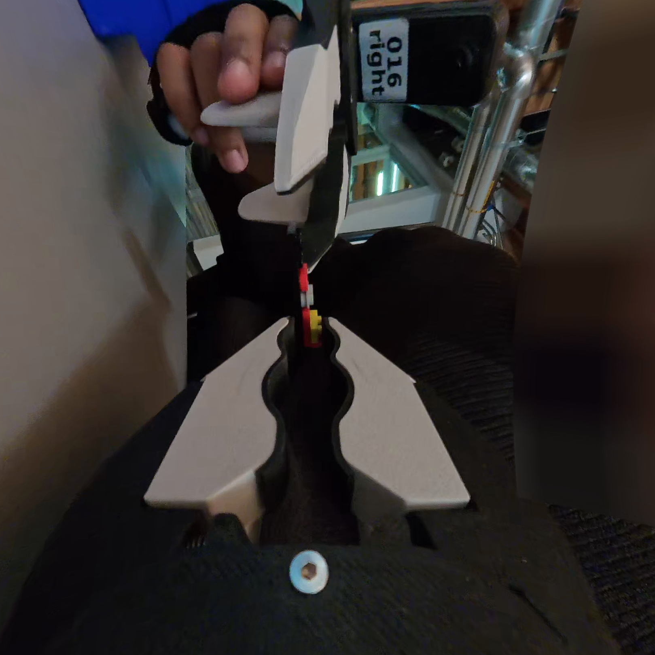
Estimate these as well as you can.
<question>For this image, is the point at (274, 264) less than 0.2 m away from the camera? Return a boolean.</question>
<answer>false</answer>
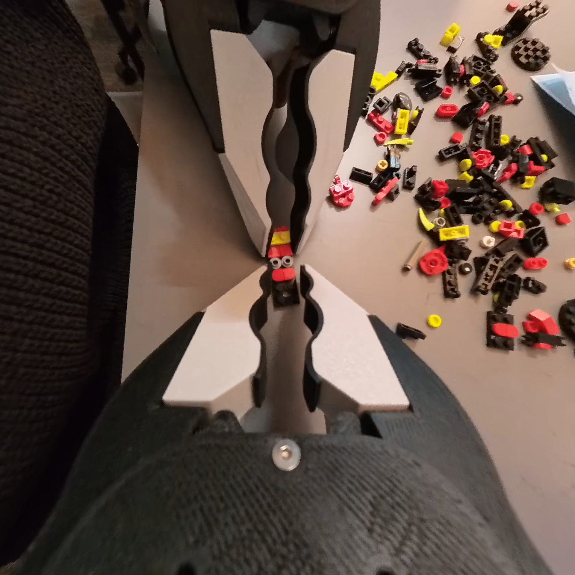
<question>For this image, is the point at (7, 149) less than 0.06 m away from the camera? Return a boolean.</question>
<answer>false</answer>
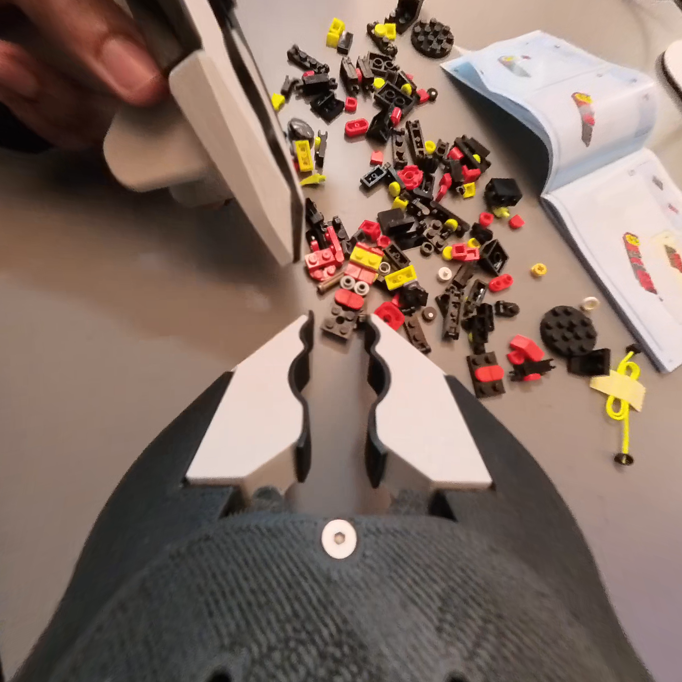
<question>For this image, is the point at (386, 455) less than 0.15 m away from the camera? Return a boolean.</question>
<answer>true</answer>
